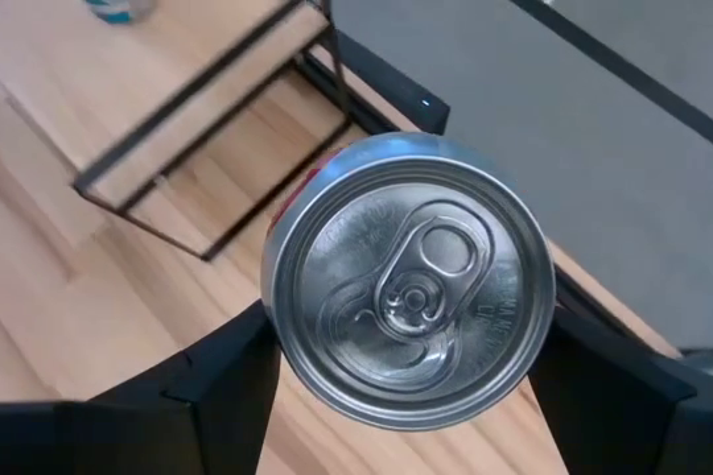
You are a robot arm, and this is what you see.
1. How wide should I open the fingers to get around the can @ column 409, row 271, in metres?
0.057m.
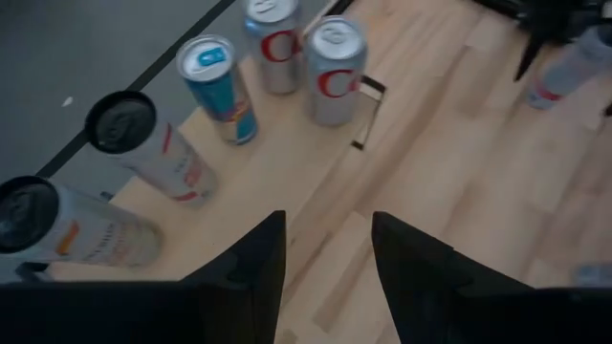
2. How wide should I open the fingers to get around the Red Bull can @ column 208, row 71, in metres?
0.047m.
